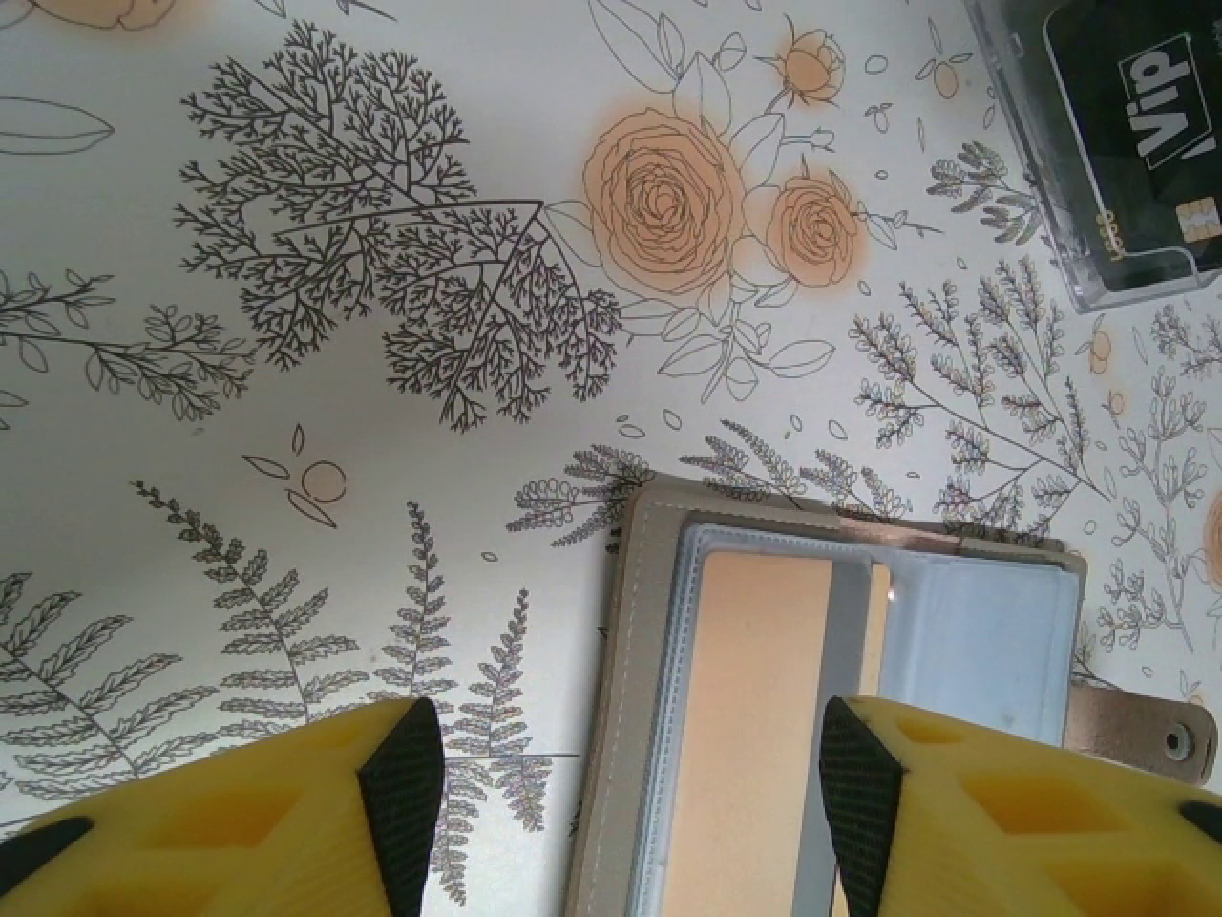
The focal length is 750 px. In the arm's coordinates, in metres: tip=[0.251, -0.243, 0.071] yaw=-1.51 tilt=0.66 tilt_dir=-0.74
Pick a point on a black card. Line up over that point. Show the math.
Black card: at (1138, 62)
Spot straight below the gripper: (485, 635)
Offset right in the image ≈ 0.171 m
Offset up in the image ≈ 0.137 m
Image right, in the arm's axes = (cos(yaw), sin(yaw)) = (cos(-1.51), sin(-1.51)) = (0.061, -0.998)
Image up, in the arm's axes = (-sin(yaw), cos(yaw)) = (0.998, 0.061)
Move = offset right · image right + offset up · image up = 0.171 · (0.061, -0.998) + 0.137 · (0.998, 0.061) = (0.147, -0.162) m
New position = tip + move = (0.251, -0.243) + (0.147, -0.162) = (0.398, -0.405) m
Distance to move = √(0.147² + (-0.162)²) = 0.219 m
Lined up before the move (within 0.02 m)? 0.219 ≥ 0.02, so no
